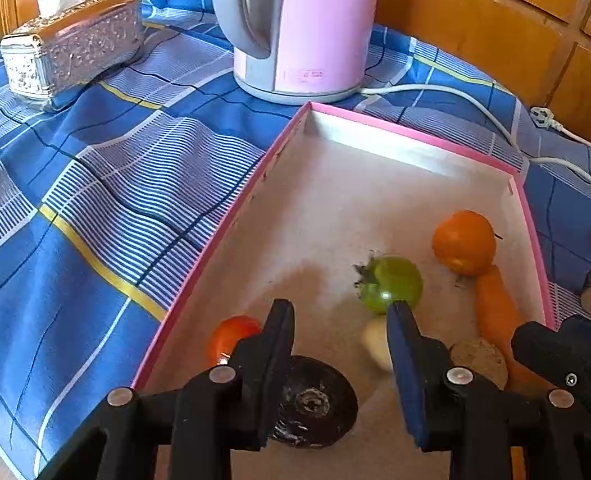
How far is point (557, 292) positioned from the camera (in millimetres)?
206

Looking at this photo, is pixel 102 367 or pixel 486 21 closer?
pixel 102 367

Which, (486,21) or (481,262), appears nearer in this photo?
(481,262)

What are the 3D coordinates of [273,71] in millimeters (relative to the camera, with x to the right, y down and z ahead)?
(-23, -153, 290)

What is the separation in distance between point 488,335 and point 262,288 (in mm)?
126

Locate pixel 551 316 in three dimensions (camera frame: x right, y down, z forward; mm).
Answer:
(141, 46, 151)

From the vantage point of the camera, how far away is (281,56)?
0.910 feet

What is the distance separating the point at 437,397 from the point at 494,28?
19.11 inches

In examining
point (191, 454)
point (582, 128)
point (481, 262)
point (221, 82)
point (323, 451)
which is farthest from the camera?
point (582, 128)

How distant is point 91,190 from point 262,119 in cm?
16.1

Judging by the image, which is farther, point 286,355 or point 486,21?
point 486,21

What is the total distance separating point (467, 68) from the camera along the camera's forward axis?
1.298 feet

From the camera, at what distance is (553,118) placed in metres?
0.385

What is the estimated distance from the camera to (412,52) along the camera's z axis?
40.1cm

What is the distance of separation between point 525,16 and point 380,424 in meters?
0.499

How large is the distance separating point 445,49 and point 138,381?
1.670 feet

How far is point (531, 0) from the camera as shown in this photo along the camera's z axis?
0.291 meters

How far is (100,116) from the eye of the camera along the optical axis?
29.1 centimetres

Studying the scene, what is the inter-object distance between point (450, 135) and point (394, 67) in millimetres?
185

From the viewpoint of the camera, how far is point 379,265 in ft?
0.549

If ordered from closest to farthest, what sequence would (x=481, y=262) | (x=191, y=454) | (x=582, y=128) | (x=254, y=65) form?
(x=191, y=454) < (x=481, y=262) < (x=254, y=65) < (x=582, y=128)

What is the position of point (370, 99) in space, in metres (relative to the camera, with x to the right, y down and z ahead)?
(0.075, -0.144, 0.326)

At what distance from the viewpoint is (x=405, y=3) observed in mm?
380
